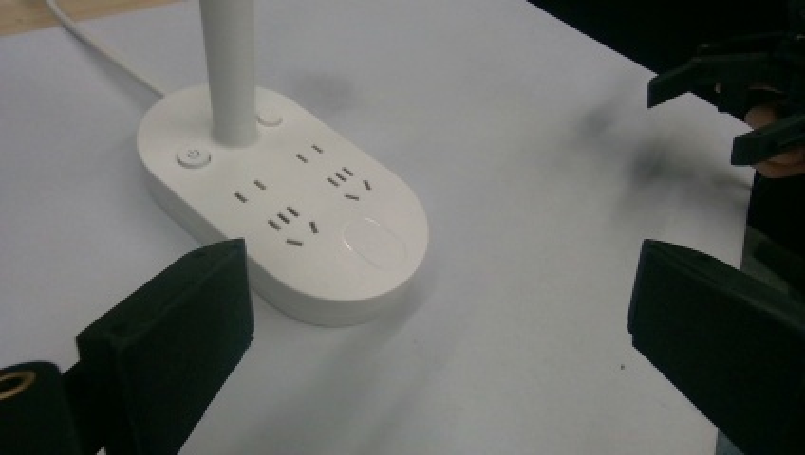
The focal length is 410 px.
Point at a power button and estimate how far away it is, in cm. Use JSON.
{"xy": [192, 158], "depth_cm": 21.5}
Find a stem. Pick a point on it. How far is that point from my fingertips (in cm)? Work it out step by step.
Where the fingertips would meet: pixel (437, 255), depth: about 11.4 cm
Stem: pixel (232, 65), depth: about 19.1 cm
Forward = object depth - fingertip depth = 19.1 - 11.4 = 7.7 cm
Right of the fingertips: about -8.9 cm
Down from the fingertips: about -8.3 cm
Distance = sqrt(forward^2 + right^2 + down^2) = sqrt(7.7^2 + (-8.9)^2 + (-8.3)^2) = 14.4 cm
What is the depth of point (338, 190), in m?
0.231
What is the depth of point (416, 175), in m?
0.298
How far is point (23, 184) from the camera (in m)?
0.217
